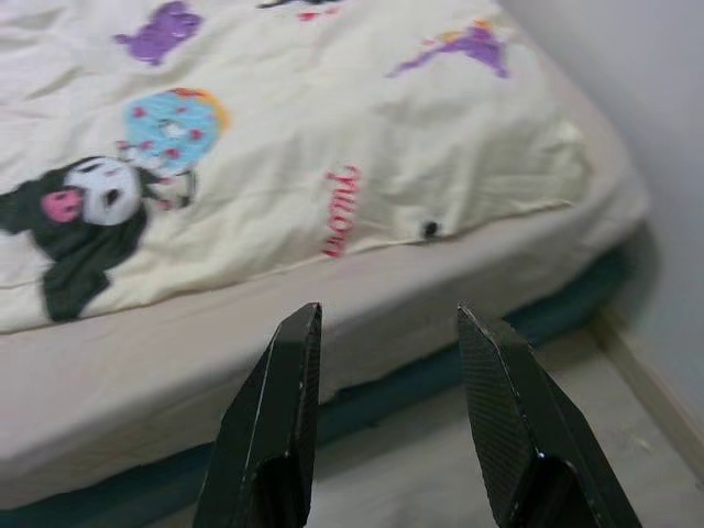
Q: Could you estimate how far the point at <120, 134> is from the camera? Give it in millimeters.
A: About 515 millimeters
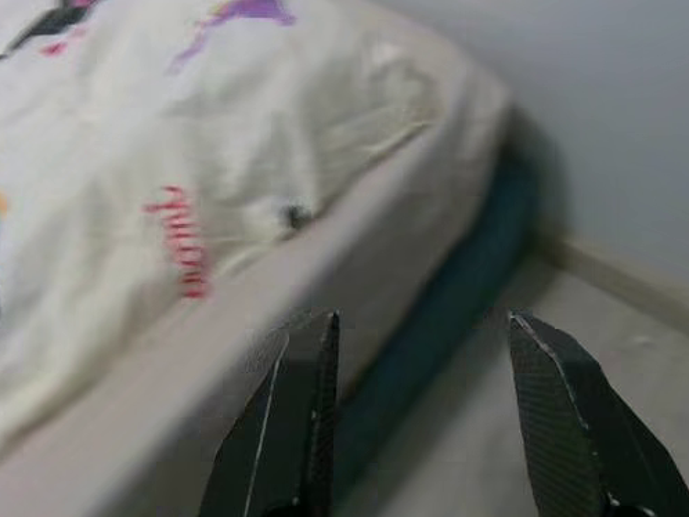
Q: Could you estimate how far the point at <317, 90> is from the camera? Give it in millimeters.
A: About 487 millimeters
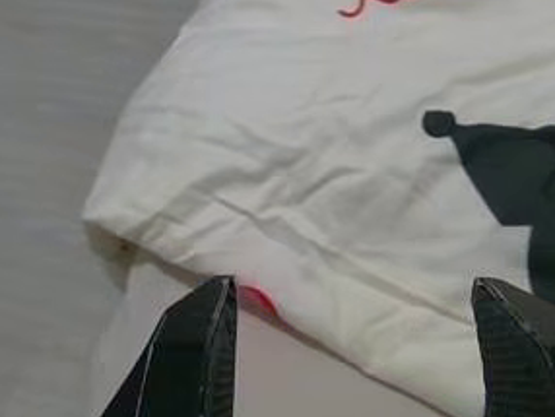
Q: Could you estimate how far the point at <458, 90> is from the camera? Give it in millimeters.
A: About 428 millimeters
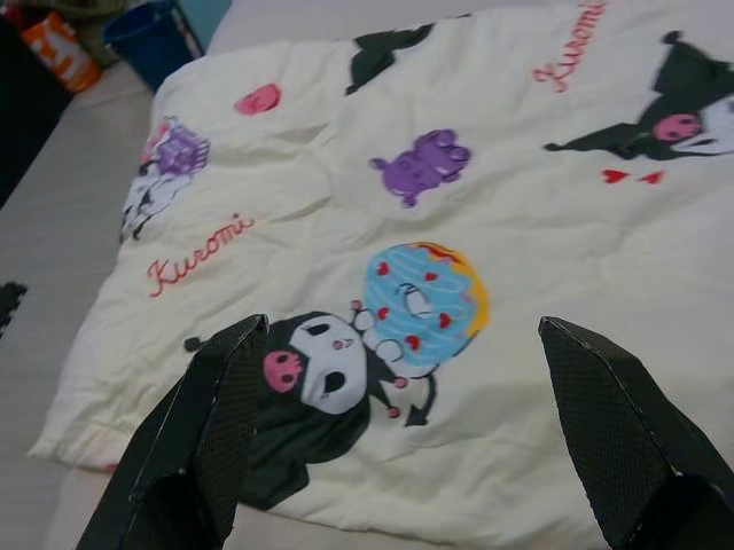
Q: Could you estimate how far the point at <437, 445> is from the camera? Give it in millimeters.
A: About 364 millimeters
